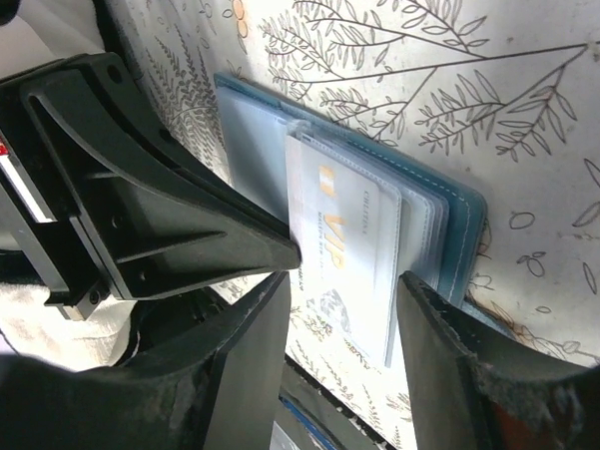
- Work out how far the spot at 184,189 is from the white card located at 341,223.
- Close to 2.8 in.
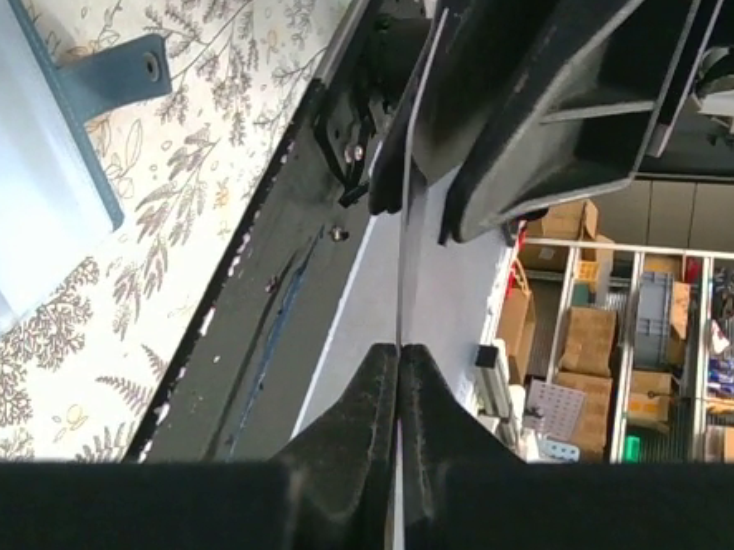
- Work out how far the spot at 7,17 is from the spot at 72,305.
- Close to 4.1 in.
